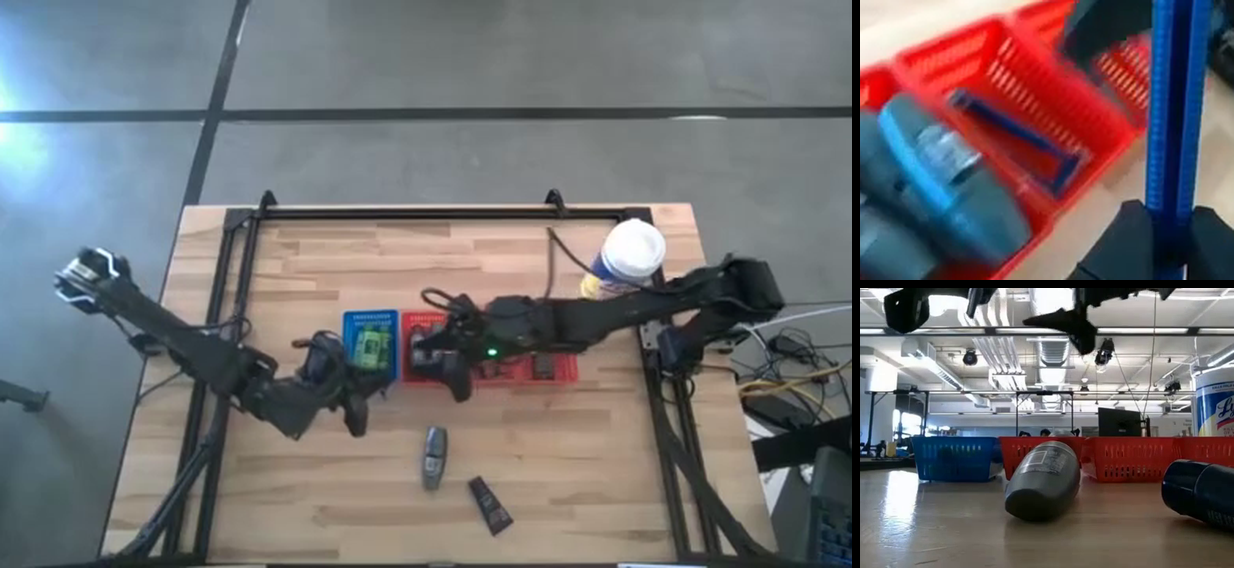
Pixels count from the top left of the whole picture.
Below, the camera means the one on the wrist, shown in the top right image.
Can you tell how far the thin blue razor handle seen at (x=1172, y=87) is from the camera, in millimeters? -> 86 millimeters.
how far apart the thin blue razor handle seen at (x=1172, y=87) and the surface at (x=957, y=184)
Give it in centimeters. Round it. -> 22 centimeters.
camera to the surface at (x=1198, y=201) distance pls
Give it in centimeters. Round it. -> 46 centimeters.
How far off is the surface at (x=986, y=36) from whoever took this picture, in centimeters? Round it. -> 42 centimeters.
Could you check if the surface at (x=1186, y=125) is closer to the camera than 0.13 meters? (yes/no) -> Yes.
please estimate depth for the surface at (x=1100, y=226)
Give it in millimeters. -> 399 millimeters.
